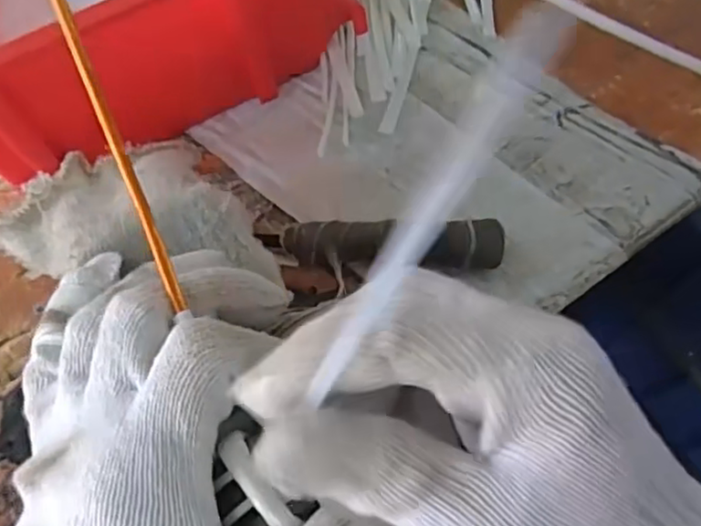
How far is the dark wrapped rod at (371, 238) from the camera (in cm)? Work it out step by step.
Edges: (280, 245), (504, 245)
True span ≈ 13.6 cm
Apparent span = 504 − 280 = 224 px
Focal length ≈ 650 px
Distance from the camera = focal length × true span / apparent span = 650 × 13.6 / 224 = 39.5 cm
